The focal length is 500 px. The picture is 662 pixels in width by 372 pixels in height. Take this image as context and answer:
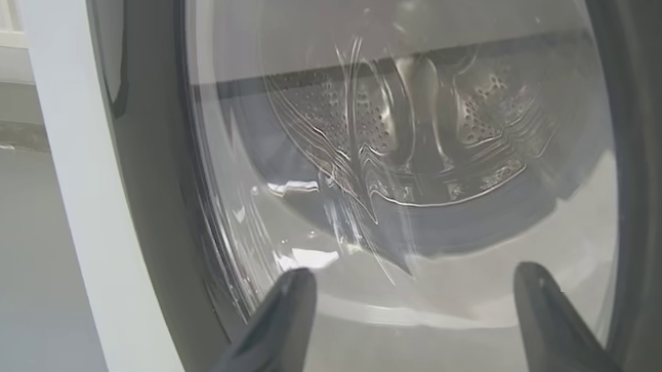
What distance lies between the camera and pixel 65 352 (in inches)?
29.65

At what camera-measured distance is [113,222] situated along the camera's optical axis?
463 millimetres

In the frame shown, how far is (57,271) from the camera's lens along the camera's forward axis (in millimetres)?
917

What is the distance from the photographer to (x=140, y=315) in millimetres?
509

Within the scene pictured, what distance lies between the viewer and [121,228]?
0.463m

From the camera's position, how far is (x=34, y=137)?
1299mm

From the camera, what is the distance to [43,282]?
0.887 meters

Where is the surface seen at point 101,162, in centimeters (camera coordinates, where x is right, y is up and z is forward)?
(-17.6, 1.8, 43.7)

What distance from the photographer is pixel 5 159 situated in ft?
4.117

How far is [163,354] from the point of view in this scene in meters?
0.531
